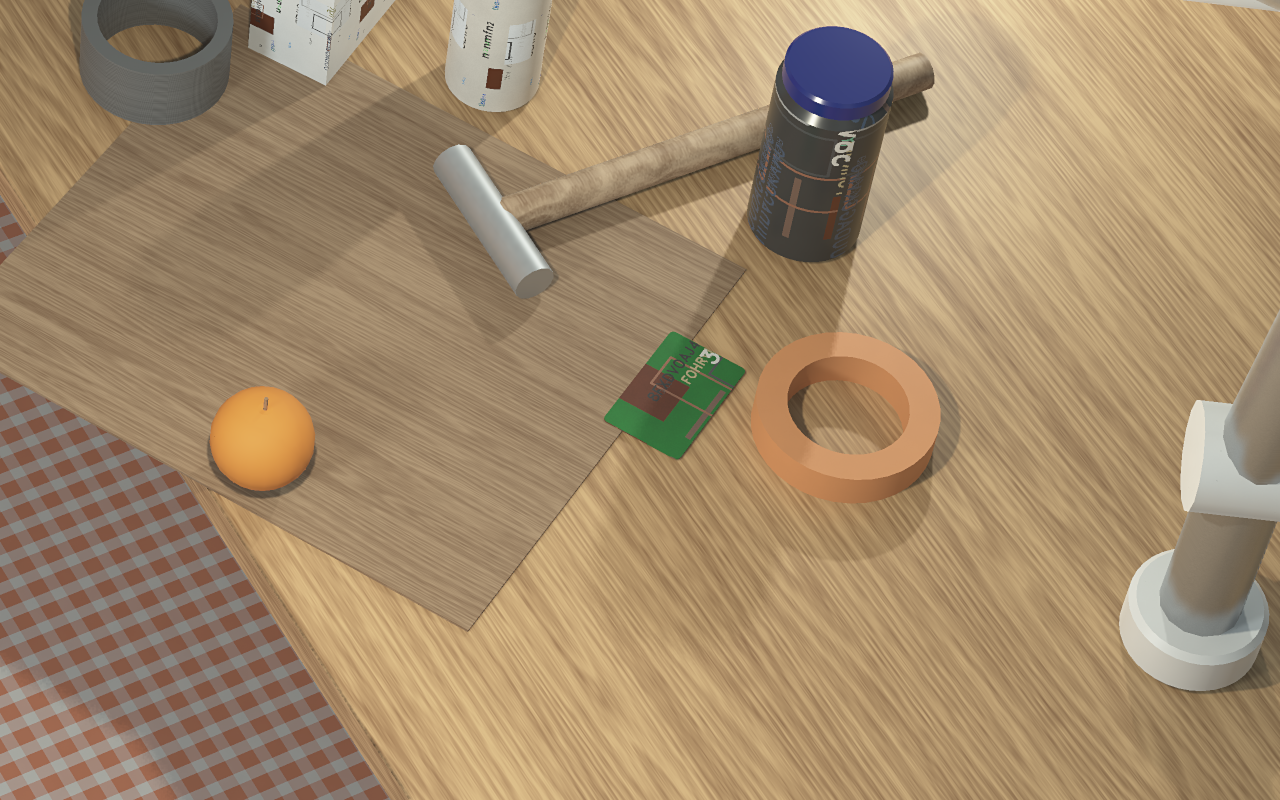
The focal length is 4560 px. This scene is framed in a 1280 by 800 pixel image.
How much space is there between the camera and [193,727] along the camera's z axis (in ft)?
11.071

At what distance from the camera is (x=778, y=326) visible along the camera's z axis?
285.4 centimetres

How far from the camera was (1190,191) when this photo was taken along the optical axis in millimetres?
2966

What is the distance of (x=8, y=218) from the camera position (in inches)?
143.68

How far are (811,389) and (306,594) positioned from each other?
1.165ft

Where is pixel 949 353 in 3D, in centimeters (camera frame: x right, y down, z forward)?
(19.4, -2.9, 285.7)

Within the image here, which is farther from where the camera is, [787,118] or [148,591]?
[148,591]

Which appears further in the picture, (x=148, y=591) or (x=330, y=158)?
(x=148, y=591)

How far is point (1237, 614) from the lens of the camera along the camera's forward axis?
2.698 metres

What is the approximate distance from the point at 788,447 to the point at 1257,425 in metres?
0.346

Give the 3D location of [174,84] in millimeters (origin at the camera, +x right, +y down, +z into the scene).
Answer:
(-292, -198, 2863)

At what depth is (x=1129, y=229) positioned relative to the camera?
293.9 cm

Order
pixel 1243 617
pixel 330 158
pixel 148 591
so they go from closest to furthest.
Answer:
pixel 1243 617
pixel 330 158
pixel 148 591

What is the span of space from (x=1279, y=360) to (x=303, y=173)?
703 mm

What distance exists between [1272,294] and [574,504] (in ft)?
1.619

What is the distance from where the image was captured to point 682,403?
280.3 cm

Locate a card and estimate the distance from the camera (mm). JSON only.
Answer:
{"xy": [674, 395], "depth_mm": 2806}

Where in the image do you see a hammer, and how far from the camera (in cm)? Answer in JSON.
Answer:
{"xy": [605, 182], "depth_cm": 287.6}

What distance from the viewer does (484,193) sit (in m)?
2.854
